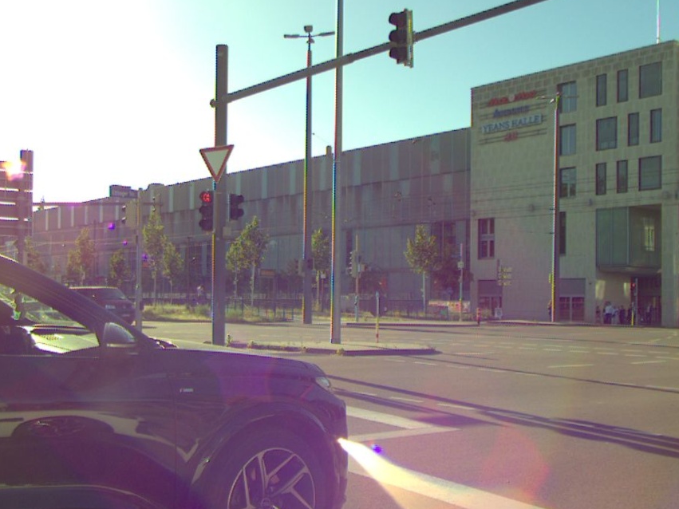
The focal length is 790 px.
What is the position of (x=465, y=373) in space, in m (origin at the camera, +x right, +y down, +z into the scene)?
(1.96, 1.87, 13.35)

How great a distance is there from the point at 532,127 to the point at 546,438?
68619 millimetres

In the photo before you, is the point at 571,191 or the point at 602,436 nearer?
the point at 602,436

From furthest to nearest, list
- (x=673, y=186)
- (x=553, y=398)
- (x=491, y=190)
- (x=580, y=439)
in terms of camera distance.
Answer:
(x=491, y=190), (x=673, y=186), (x=553, y=398), (x=580, y=439)

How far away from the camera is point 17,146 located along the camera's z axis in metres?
31.4

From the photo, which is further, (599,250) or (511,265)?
(511,265)

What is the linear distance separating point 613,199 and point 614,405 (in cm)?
6160

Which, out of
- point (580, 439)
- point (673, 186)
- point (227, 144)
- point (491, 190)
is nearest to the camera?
point (580, 439)

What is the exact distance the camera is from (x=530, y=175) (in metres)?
74.0

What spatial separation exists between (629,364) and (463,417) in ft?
27.7

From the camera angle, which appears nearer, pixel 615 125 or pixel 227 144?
pixel 227 144

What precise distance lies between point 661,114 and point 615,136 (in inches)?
142

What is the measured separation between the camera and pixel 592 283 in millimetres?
70236

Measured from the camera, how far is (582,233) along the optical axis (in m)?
70.7

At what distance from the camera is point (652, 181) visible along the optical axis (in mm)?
67463

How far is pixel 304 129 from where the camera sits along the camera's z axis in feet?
136

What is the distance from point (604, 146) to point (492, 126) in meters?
10.4

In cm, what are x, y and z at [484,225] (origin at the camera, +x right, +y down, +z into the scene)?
(1292, -256, 7727)

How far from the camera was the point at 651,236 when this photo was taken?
2817 inches

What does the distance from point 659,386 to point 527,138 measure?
63.6 metres

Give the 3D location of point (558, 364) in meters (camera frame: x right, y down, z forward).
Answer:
(3.96, 2.00, 15.77)

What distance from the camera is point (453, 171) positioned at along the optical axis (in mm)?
79619

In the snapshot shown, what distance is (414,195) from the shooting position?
82.6 meters
